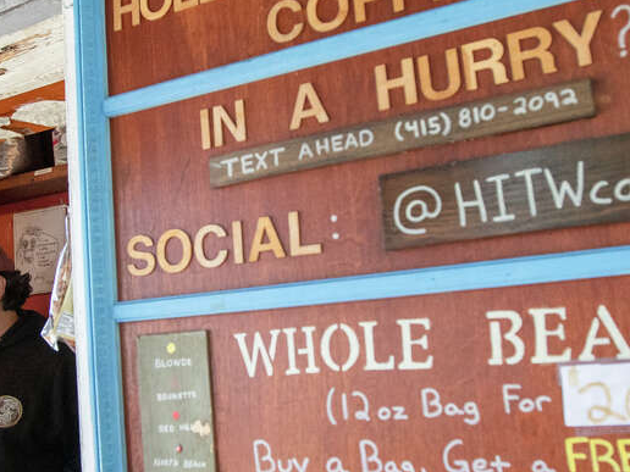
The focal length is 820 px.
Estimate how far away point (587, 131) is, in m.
0.73
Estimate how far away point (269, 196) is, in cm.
85.9
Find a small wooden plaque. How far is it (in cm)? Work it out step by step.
Position in the image: (407, 134)
Edges: (208, 172), (591, 95)
Apparent size = √((591 − 208)² + (172 − 95)²) = 391 px
Physical size ≈ 37.9 cm
Distance = focal length × physical size ÷ apparent size = 820 × 37.9 ÷ 391 = 79.5 cm
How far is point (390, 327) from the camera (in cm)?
79.8
